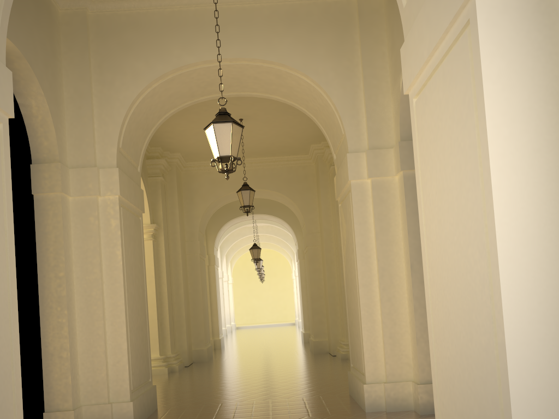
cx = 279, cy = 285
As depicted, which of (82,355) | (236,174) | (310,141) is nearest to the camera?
(82,355)

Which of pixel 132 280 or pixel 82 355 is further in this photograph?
pixel 132 280

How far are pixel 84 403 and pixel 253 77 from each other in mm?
5919

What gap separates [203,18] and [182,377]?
329 inches

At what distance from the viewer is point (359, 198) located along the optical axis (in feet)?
24.4

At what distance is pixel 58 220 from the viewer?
22.7 feet

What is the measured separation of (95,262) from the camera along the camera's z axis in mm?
7208

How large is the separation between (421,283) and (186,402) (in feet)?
16.0

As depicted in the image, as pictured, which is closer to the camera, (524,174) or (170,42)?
(524,174)

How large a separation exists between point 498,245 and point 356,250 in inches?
178

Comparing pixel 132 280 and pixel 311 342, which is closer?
pixel 132 280

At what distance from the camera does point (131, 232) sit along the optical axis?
7965 millimetres

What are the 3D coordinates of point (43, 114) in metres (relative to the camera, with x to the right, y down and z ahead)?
(-3.34, -2.43, 6.77)

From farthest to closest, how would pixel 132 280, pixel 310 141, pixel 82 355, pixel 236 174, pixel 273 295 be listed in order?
pixel 273 295 → pixel 236 174 → pixel 310 141 → pixel 132 280 → pixel 82 355

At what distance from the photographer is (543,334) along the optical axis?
9.43 ft

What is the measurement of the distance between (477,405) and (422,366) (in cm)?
371

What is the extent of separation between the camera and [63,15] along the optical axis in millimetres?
7348

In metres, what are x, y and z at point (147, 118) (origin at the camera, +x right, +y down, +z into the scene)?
(-2.27, -2.87, 8.22)

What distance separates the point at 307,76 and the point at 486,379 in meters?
5.93

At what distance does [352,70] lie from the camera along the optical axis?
751cm

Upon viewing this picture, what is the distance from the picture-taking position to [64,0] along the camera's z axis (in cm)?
725

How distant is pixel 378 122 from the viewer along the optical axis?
7383 millimetres

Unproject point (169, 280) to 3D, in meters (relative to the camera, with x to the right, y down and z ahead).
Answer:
(-3.33, -0.15, 14.46)
